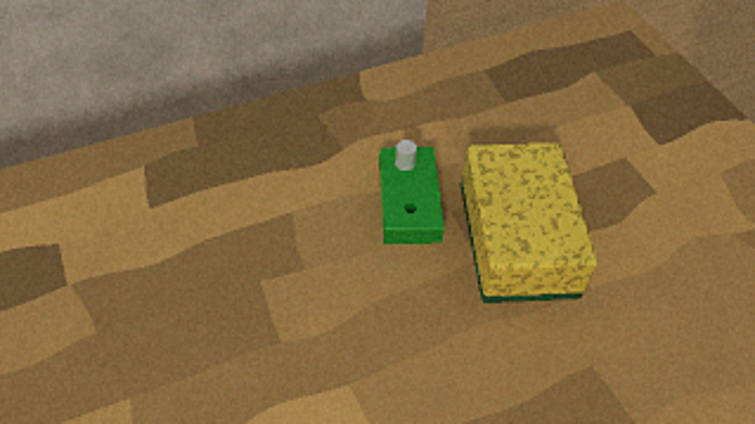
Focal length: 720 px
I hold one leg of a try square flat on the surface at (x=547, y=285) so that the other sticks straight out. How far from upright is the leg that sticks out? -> ~90 deg
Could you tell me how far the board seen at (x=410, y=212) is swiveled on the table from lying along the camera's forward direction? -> ~5 deg
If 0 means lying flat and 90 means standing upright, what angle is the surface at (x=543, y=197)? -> ~0 deg
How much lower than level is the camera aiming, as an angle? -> ~52 deg
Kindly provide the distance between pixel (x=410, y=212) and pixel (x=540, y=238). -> ~83 millimetres
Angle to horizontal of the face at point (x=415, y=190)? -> ~0 deg
